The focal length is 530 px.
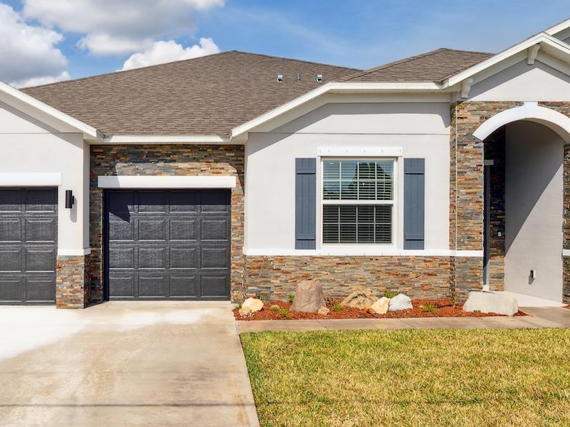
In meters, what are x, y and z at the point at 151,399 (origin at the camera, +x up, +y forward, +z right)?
(-1.96, 5.78, -1.41)

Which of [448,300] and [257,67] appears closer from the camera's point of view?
[448,300]

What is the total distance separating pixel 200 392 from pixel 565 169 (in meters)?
8.72

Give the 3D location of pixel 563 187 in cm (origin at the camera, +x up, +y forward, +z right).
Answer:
(56, 1100, 570)

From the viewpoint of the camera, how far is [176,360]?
718 centimetres

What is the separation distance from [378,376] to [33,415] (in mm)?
3706

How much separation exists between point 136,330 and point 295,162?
14.3 feet

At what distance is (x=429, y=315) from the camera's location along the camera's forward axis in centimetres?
995

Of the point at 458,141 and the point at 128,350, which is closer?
the point at 128,350

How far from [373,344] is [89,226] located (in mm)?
6456

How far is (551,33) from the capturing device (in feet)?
35.5

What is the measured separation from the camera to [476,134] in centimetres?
1046

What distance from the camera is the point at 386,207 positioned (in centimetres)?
1095

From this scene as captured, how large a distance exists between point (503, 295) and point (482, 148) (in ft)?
9.24

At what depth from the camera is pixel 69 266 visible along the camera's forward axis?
10.6m

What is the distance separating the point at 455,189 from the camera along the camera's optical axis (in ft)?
34.8

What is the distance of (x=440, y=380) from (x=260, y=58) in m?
12.2

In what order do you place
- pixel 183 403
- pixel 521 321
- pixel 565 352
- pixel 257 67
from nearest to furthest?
1. pixel 183 403
2. pixel 565 352
3. pixel 521 321
4. pixel 257 67

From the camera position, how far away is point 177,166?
11251mm

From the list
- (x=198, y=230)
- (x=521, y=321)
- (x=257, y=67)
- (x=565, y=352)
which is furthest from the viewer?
(x=257, y=67)

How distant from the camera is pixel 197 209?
11400 mm

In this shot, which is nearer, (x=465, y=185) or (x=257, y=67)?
(x=465, y=185)

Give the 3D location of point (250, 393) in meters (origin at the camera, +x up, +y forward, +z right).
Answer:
(-1.95, 5.98, -0.37)
